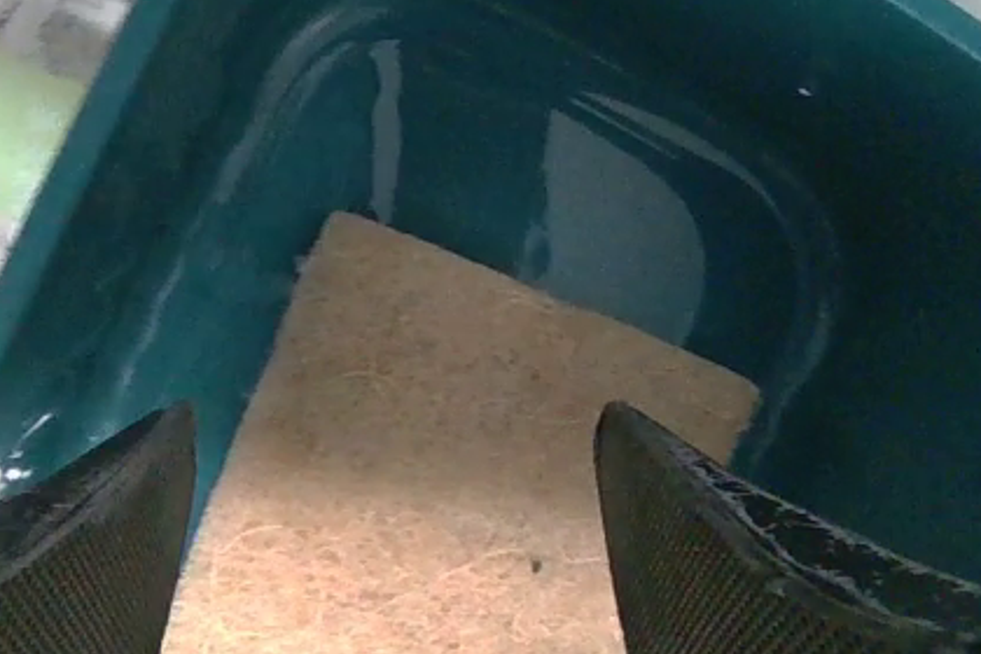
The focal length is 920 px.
From the wrist camera view, how far is the storage basket at (965, 178) from the fingertips, in inches?
4.6 in
